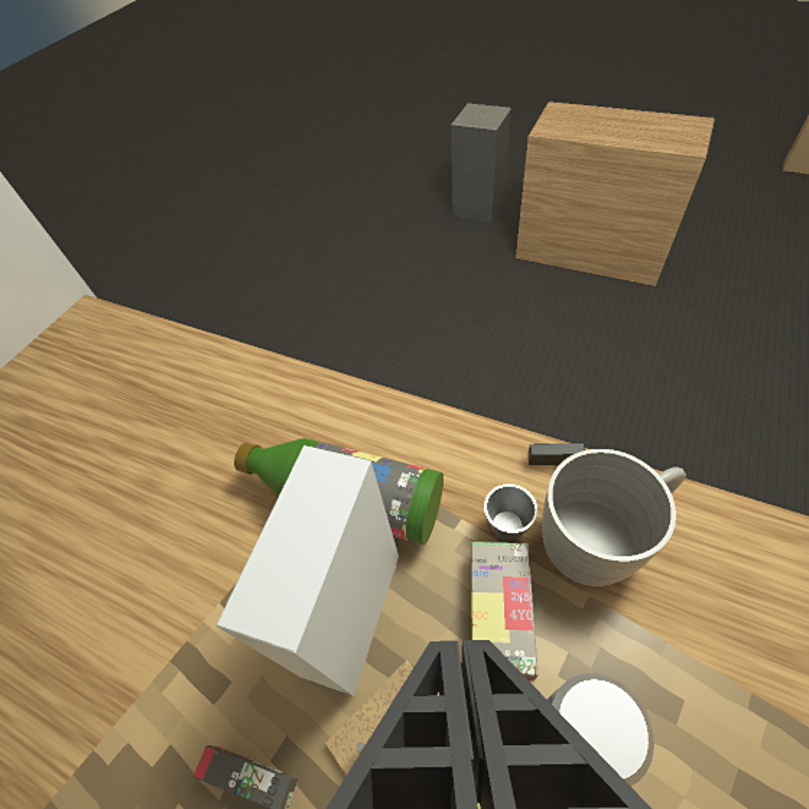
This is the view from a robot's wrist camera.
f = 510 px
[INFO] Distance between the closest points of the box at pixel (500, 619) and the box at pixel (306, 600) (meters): 0.066 m
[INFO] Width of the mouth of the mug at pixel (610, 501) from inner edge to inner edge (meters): 0.088 m
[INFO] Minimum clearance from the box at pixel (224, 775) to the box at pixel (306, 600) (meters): 0.062 m
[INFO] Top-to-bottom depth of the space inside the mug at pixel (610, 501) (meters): 0.081 m
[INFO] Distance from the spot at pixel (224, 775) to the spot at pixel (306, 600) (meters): 0.197 m
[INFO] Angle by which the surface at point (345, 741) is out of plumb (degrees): 90°
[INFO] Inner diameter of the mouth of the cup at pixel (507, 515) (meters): 0.041 m
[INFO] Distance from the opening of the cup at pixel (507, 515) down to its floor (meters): 0.038 m
